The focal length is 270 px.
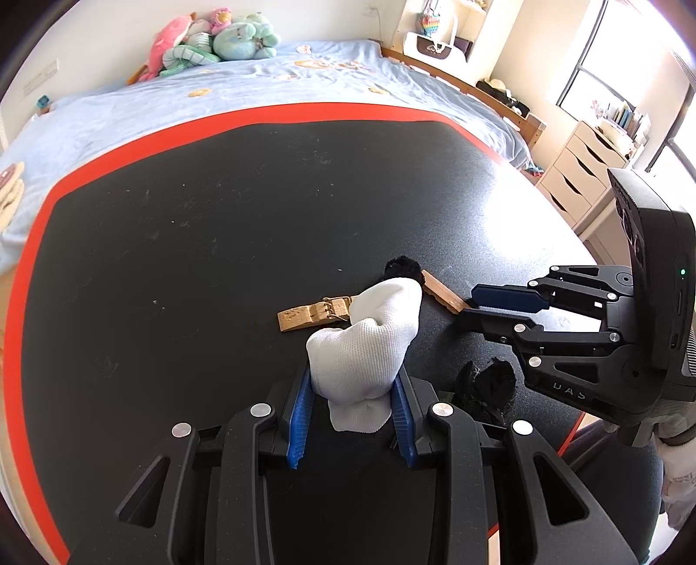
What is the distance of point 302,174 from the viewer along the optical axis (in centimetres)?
23.1

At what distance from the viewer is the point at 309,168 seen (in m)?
0.24

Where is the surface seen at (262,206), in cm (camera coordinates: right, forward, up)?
(-7.2, 20.0, 7.1)

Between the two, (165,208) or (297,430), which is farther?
(165,208)

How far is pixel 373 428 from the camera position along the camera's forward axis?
10.1 centimetres

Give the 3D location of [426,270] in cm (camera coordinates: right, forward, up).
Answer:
(5.7, 19.9, 1.9)

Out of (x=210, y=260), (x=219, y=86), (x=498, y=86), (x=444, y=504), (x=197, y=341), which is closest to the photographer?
(x=444, y=504)

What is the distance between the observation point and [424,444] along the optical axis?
0.218 feet

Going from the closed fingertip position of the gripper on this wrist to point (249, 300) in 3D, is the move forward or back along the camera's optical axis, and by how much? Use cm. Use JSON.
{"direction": "forward", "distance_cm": 2.7}

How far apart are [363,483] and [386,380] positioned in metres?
0.07

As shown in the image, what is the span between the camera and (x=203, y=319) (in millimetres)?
144

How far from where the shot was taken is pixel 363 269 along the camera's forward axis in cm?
18.7

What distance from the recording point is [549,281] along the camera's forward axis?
0.15m

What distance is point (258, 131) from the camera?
26.3cm

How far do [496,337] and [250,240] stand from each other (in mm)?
179

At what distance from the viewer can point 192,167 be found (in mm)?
213

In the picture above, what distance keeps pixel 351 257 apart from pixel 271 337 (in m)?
0.08

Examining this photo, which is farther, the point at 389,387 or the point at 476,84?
the point at 476,84

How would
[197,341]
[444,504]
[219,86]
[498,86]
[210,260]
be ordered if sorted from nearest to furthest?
[444,504] < [197,341] < [210,260] < [219,86] < [498,86]

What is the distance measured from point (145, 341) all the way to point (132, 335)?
0.01m

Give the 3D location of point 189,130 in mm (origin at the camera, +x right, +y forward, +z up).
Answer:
(-210, 251, 213)

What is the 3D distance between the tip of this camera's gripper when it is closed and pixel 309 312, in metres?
0.04

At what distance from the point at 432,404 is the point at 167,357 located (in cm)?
14.2

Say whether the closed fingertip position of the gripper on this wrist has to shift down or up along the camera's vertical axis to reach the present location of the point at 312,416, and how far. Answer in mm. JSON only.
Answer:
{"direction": "down", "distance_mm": 30}

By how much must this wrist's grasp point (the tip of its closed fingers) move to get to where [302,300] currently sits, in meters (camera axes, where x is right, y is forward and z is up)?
(-0.030, 0.035, 0.031)

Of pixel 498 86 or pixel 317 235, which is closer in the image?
pixel 317 235

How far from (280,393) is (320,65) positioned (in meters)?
1.17
